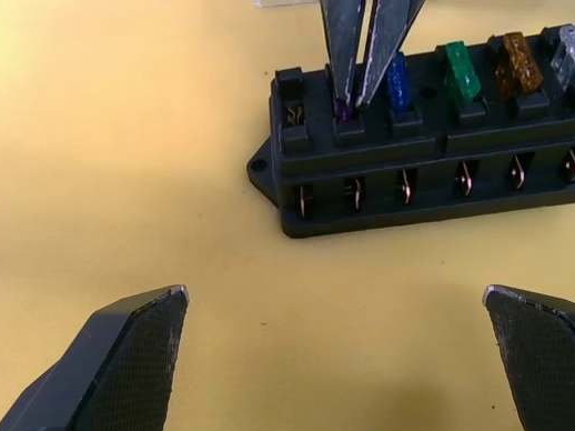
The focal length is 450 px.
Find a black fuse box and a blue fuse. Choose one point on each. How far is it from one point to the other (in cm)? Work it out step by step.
Black fuse box: at (444, 160), depth ~ 12.8 cm
Blue fuse: at (397, 82), depth ~ 12.6 cm
Offset across the image ~ 2.6 cm
Depth offset = 12.8 - 12.6 = 0.2 cm
Distance = sqrt(offset across the image**2 + depth offset**2) = sqrt(2.6**2 + 0.2**2) = 2.6 cm
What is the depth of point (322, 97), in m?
0.136
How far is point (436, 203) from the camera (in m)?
0.138
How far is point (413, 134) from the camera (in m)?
0.124
